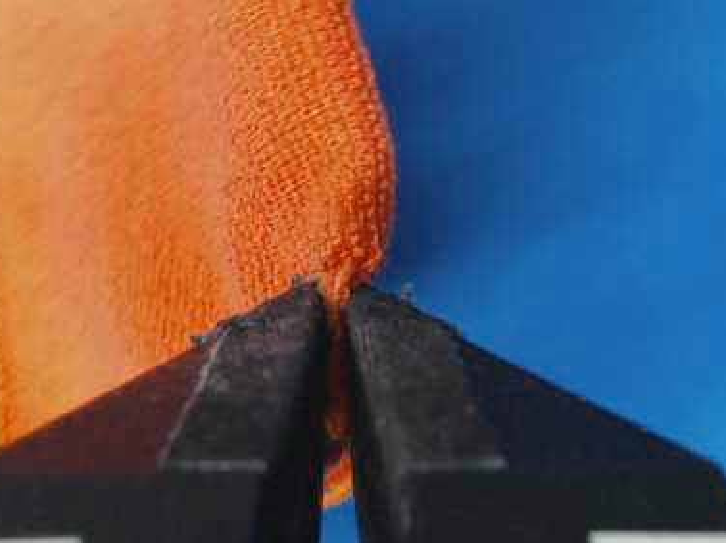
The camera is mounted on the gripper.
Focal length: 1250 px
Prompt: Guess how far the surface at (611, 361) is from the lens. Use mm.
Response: 273

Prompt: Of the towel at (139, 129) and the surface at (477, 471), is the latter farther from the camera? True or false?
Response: False.

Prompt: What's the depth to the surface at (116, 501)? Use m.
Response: 0.082

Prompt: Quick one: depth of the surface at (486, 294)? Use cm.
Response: 27.5

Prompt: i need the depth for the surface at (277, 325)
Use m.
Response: 0.131

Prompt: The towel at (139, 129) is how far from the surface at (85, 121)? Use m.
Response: 0.016

